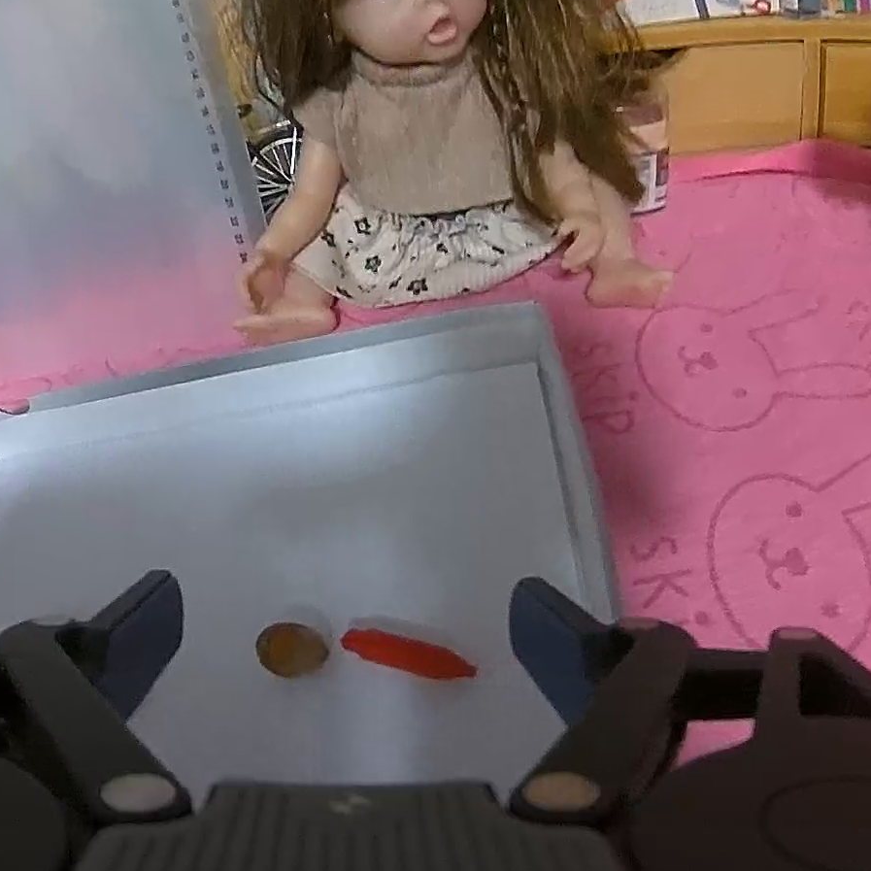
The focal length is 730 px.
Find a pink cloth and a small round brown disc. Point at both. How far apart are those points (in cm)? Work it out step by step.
Pink cloth: at (849, 474), depth ≈ 22.9 cm
Small round brown disc: at (293, 650), depth ≈ 22.9 cm
Gap across the image ≈ 21.6 cm
Depth gap = 22.9 - 22.9 = 0.0 cm
Straight-line distance = √(gap across the image² + depth gap²) = √(21.6² + 0.0²) = 21.6 cm
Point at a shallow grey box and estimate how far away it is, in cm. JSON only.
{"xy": [385, 474], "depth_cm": 28.7}
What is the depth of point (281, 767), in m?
0.214
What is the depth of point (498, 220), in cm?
36.0
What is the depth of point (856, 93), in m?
0.332
